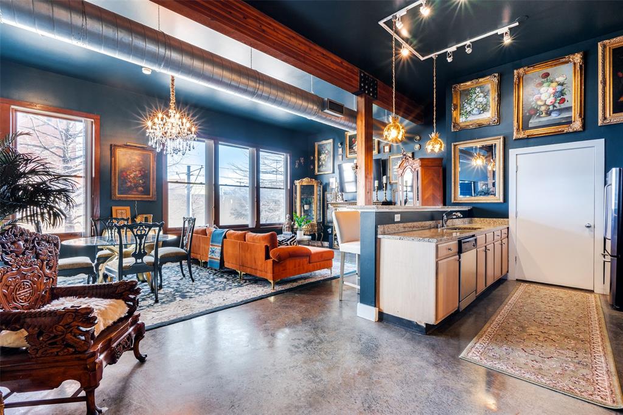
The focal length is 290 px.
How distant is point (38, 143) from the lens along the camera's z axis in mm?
5320

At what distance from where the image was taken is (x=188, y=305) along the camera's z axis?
365 centimetres

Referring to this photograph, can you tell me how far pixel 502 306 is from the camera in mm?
3629

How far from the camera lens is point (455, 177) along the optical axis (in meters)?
5.50

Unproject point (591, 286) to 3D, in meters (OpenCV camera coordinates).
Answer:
(4.17, 1.18, 4.30)

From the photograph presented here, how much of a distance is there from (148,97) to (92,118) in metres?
1.25

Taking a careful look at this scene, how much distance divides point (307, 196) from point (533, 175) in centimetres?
586

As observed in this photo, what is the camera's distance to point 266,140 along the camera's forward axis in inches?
347

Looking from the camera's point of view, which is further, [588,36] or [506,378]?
[588,36]

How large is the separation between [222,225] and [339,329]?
5.70 m

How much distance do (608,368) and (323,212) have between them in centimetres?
740

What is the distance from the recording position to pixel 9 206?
1.87 metres

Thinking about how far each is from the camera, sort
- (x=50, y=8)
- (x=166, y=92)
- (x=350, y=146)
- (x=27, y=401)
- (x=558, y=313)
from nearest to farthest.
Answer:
(x=27, y=401) < (x=50, y=8) < (x=558, y=313) < (x=166, y=92) < (x=350, y=146)

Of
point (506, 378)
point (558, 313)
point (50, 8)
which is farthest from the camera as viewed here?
point (558, 313)

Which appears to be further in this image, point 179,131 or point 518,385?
point 179,131

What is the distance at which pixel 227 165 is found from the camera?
26.3 feet

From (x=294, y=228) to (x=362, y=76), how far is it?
5.35 metres

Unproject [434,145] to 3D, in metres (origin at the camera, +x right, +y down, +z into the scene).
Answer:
(2.12, -1.08, 4.99)

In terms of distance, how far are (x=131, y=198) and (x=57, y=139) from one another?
1.63 meters

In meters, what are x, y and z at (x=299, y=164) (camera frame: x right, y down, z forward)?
(-0.42, -1.43, 9.65)

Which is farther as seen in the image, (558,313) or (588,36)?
(588,36)

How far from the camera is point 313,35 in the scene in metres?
3.88

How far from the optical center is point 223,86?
4.00 metres
